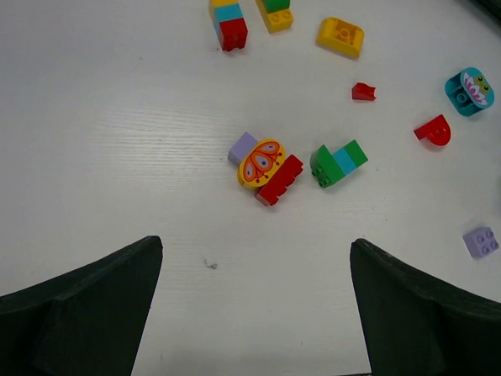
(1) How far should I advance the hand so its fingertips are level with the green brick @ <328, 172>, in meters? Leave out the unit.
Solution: 0.200
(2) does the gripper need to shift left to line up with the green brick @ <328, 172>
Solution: Nope
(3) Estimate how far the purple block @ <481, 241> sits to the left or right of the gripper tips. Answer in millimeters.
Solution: 293 right
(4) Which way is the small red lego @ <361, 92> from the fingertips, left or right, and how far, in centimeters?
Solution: 13.2 right
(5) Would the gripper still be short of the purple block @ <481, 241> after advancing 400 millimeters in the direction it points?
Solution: Nope
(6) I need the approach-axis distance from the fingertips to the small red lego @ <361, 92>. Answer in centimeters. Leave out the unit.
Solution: 31.1
